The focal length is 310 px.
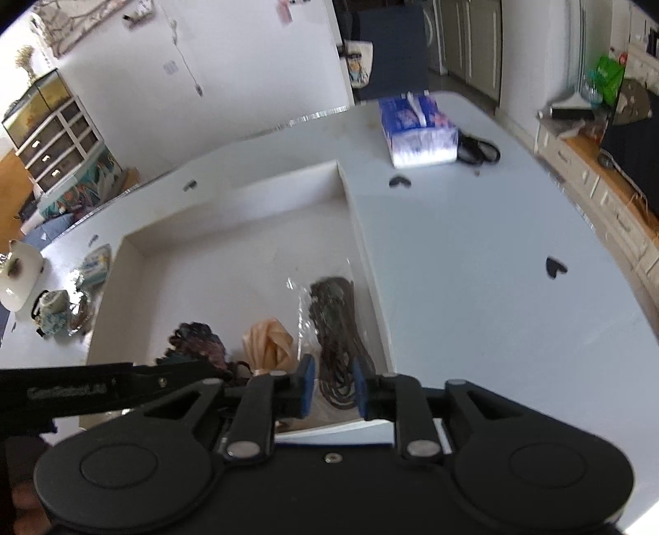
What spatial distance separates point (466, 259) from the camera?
0.28 metres

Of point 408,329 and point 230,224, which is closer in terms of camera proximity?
point 408,329

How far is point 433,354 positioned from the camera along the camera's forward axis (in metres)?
0.24

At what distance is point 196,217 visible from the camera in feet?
1.16

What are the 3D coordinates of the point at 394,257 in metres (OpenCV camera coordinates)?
(0.057, -0.028, 0.297)

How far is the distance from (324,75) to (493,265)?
120.0 cm

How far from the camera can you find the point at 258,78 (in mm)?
1021

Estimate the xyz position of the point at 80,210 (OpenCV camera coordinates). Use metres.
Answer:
(-1.087, -0.321, 0.937)

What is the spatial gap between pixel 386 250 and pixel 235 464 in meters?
0.27

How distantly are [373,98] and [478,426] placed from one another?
4.895 ft

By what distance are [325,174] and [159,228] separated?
229mm

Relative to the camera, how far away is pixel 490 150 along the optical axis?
1.152 feet

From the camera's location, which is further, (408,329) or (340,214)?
(340,214)

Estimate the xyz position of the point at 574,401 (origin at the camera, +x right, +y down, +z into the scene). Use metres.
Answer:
(0.196, 0.095, 0.182)

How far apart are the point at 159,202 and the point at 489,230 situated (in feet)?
1.70

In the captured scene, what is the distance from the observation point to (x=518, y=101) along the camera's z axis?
4.382ft

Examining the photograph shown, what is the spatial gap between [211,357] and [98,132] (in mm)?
1460

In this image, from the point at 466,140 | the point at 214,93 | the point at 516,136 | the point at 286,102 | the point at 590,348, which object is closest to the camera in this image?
the point at 590,348

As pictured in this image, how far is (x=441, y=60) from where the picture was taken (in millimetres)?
1966

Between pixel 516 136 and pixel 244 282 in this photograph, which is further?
pixel 516 136

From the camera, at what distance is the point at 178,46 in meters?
0.80

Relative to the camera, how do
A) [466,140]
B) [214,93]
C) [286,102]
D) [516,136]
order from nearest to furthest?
1. [466,140]
2. [214,93]
3. [286,102]
4. [516,136]

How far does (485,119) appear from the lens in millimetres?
404
